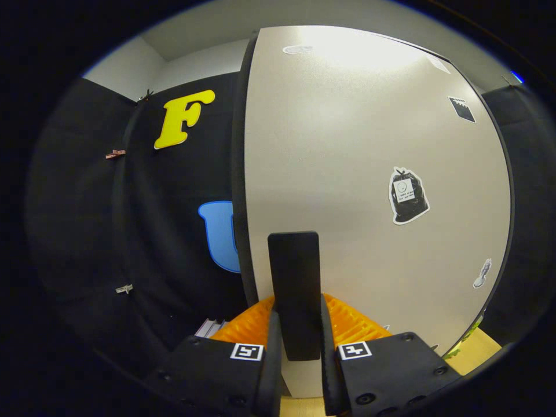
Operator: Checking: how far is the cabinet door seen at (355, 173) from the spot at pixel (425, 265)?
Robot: 13.0 cm.
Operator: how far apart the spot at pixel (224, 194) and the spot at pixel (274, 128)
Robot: 47.9 cm.
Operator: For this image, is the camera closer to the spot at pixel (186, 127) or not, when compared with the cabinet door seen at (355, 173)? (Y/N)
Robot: N.
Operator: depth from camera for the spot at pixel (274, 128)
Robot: 15.8 cm.
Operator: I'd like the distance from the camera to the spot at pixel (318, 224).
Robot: 15.4 cm.
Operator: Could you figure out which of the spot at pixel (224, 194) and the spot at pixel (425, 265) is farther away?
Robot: The spot at pixel (224, 194).
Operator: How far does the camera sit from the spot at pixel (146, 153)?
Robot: 64.7 cm.
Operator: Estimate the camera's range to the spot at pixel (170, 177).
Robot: 63.4 cm.
